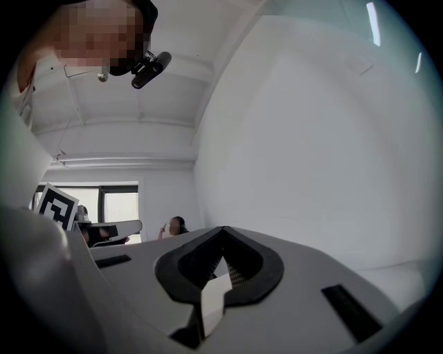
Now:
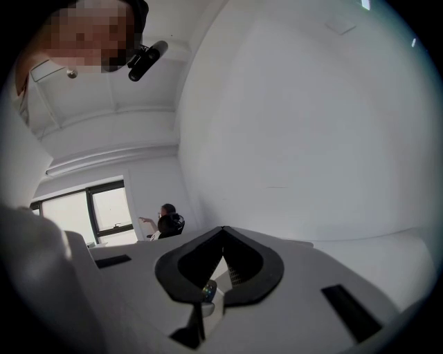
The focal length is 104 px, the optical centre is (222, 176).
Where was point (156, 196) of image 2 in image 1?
[168, 207]
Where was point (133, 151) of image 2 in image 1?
[152, 161]
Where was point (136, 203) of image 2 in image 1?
[146, 210]
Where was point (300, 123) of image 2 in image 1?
[316, 162]
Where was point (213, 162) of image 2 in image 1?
[229, 185]
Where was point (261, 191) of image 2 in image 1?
[274, 219]
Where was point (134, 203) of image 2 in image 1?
[145, 210]
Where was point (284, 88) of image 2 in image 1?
[304, 126]
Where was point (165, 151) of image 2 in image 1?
[182, 165]
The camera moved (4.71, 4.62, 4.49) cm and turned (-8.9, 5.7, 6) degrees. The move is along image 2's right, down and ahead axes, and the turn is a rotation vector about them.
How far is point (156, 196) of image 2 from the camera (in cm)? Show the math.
In image 1: (168, 207)
Lens distortion: too large to triangulate
Depth ≈ 158.3 cm
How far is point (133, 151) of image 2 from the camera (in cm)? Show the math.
In image 1: (152, 161)
Lens distortion: too large to triangulate
Depth ≈ 132.0 cm
